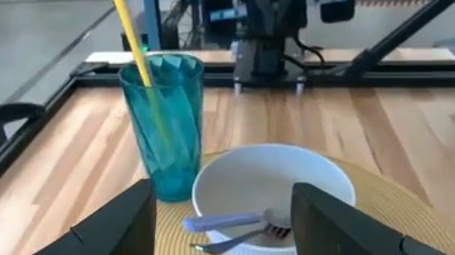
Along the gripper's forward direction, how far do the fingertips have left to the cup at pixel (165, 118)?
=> 31.4 centimetres
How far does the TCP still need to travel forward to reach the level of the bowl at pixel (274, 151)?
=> 32.7 centimetres
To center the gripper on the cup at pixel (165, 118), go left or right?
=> Left
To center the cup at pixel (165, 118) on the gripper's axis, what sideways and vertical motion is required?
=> 4.3 centimetres left; 7.8 centimetres down
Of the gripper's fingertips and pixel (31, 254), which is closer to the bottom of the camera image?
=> Pixel (31, 254)
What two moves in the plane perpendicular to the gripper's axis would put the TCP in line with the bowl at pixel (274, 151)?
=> 7.7 centimetres right; 12.2 centimetres down
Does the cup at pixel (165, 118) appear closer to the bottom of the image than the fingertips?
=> No
